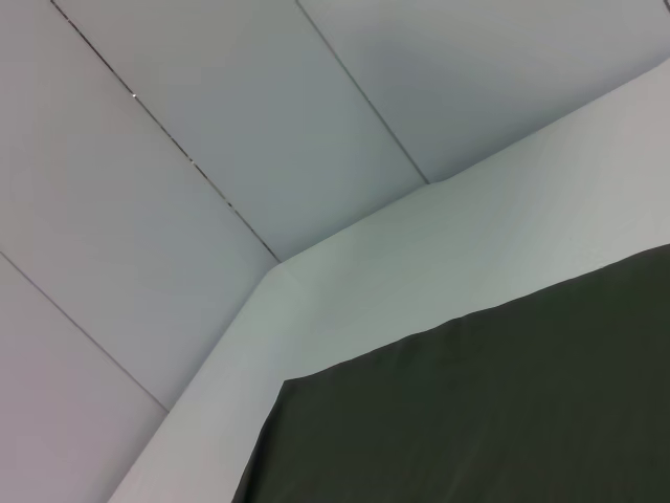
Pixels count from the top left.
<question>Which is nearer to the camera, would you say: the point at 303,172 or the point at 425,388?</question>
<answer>the point at 425,388</answer>
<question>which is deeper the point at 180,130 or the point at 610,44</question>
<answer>the point at 180,130</answer>
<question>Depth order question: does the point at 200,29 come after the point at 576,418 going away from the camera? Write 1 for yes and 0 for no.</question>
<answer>1</answer>
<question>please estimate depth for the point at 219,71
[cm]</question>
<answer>103.7cm</answer>
